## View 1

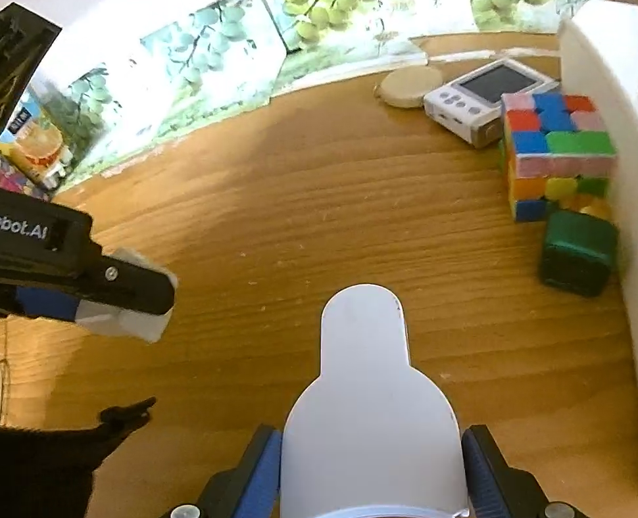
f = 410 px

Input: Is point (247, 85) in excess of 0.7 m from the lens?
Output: no
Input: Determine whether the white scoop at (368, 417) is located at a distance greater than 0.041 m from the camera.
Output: yes
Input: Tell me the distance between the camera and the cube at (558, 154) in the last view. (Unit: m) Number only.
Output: 0.167
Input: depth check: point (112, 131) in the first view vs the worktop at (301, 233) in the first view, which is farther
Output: point (112, 131) in the first view
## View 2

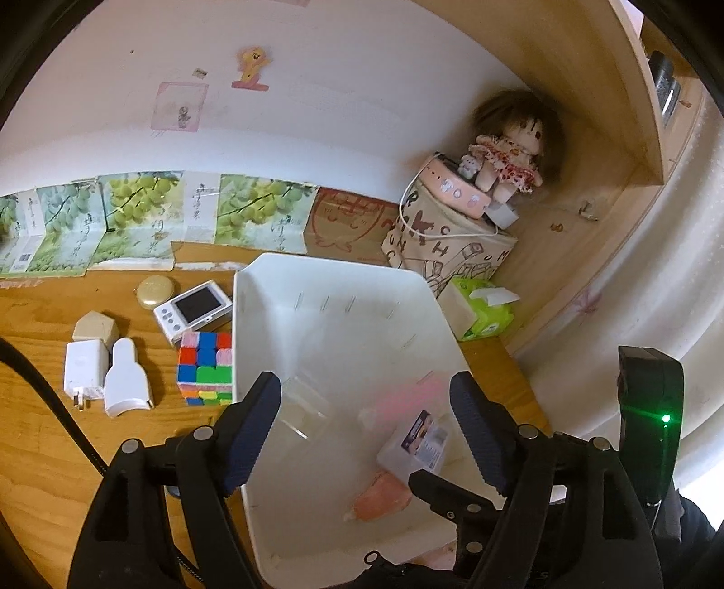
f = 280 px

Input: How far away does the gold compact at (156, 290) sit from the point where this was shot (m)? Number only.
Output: 0.272
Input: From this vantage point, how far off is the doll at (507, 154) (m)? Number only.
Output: 0.349
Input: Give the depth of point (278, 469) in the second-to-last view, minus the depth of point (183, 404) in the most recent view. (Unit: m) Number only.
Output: -0.124
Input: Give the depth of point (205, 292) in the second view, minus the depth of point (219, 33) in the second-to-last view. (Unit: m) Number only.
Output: -0.113
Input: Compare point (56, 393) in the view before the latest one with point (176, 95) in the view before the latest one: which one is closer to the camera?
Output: point (56, 393) in the view before the latest one
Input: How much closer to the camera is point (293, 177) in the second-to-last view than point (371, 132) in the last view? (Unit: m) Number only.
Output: 0.067
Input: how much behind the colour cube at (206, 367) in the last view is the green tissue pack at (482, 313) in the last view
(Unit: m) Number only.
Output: 0.210
